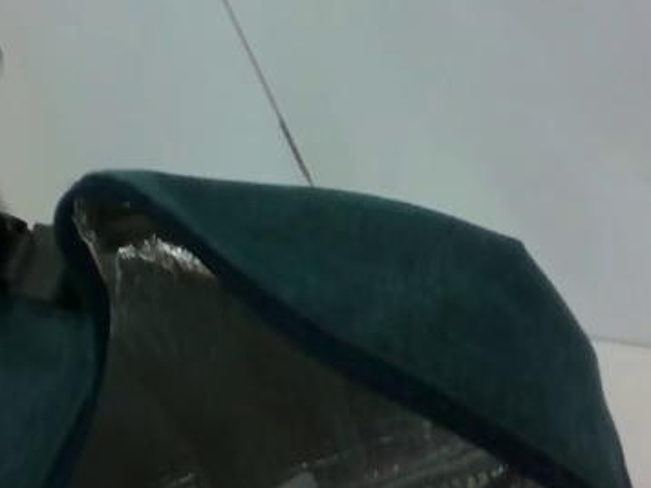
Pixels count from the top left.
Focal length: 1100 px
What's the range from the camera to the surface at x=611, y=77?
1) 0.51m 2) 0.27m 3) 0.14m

1

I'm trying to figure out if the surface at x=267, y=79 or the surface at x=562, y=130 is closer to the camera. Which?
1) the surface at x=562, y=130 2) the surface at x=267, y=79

1

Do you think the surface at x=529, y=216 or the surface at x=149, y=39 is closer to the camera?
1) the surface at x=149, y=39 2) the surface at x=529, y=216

2

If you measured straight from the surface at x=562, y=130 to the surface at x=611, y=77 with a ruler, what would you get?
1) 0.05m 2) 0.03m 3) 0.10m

1

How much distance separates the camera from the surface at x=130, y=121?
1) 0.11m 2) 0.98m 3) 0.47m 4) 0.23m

2

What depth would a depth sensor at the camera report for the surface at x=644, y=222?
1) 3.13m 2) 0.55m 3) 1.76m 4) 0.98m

2

